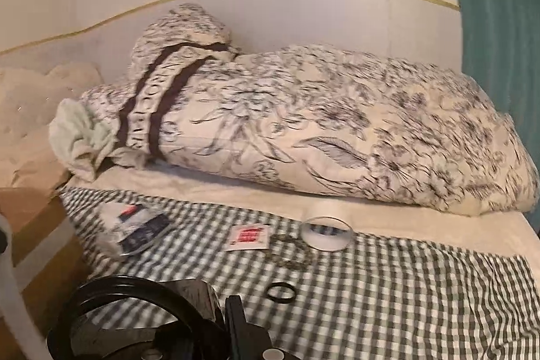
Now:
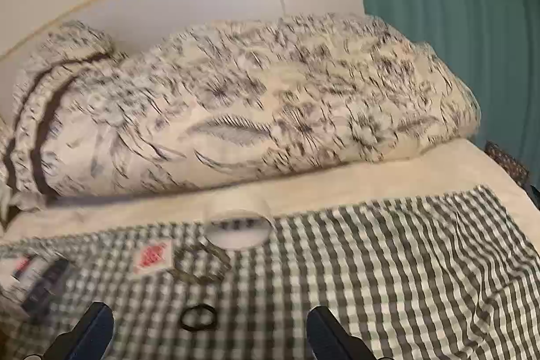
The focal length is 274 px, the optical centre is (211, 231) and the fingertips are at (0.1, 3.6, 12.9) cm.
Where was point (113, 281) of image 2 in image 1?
[209, 246]
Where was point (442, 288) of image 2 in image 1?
[467, 324]
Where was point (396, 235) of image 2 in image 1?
[443, 273]
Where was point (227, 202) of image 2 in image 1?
[323, 210]
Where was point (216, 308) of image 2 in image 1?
[296, 289]
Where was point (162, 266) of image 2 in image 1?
[257, 245]
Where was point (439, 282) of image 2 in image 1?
[465, 319]
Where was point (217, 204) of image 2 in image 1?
[314, 209]
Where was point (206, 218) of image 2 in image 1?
[304, 218]
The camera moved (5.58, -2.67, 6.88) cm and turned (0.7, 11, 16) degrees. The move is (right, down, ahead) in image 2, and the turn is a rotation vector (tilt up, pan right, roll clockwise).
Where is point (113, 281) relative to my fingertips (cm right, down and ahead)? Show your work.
Match in image 1: (209, 246)
Lens distortion: too large to triangulate
Depth by eye ≈ 33.8 cm
Right of the camera ≈ -12.8 cm
Down from the camera ≈ 6.5 cm
Offset = (right, down, depth) − fingertips = (-12.8, 6.5, 33.8) − (0.1, 3.6, 12.9) = (-12.9, 2.9, 20.9) cm
Is that point where the fingertips would close? no
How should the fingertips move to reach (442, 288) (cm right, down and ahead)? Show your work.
Match in image 1: (467, 324)
Lens distortion: too large to triangulate
Depth by eye ≈ 20.6 cm
Right of the camera ≈ 24.4 cm
Down from the camera ≈ 5.9 cm
Offset = (right, down, depth) − fingertips = (24.4, 5.9, 20.6) − (0.1, 3.6, 12.9) = (24.3, 2.3, 7.7) cm
Is that point where the fingertips would close? no
